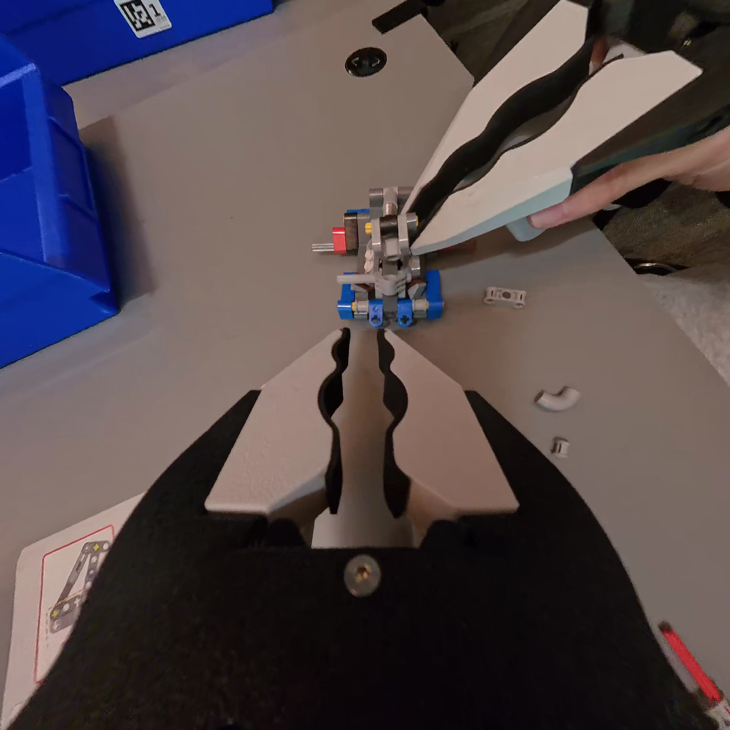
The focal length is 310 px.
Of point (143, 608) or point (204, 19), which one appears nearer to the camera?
point (143, 608)

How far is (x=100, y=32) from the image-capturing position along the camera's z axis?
12.67 inches

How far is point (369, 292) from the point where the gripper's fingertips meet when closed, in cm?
3.3

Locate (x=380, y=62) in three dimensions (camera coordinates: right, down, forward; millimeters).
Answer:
(12, -252, 255)

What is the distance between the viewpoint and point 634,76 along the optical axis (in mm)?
103

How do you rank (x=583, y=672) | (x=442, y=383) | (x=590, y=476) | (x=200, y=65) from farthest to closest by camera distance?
1. (x=200, y=65)
2. (x=590, y=476)
3. (x=442, y=383)
4. (x=583, y=672)

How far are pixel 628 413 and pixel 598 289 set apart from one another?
0.236 feet

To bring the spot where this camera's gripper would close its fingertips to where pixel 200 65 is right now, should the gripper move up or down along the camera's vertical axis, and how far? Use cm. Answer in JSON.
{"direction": "up", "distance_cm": 31.0}

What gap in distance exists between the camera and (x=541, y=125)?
0.465 feet

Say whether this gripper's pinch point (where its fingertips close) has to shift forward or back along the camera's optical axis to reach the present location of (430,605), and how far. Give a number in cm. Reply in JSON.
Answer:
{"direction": "back", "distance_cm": 10.6}

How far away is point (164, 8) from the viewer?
318 millimetres

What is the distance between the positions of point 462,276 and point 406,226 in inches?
2.89

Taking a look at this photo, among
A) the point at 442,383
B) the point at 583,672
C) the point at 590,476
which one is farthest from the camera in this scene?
the point at 590,476

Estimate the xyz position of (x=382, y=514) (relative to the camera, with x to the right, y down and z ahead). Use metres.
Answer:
(0.009, 0.079, 0.162)

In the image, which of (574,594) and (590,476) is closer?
(574,594)

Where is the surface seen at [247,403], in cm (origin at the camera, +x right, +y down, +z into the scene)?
(-3.5, 1.1, 9.1)

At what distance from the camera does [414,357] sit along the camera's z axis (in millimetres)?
113

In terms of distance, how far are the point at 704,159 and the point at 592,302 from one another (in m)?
0.072

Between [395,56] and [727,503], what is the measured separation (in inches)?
14.52

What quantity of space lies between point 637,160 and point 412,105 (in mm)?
183

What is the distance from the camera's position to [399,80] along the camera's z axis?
24.7cm

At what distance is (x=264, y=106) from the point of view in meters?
0.259

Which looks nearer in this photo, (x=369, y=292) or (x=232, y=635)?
(x=232, y=635)

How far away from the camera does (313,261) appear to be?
211 millimetres

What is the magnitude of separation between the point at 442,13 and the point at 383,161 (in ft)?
5.896

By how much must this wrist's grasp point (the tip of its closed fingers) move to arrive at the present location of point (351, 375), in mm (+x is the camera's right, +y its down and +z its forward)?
(-8, 21, 32)

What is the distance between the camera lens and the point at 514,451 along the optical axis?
77 millimetres
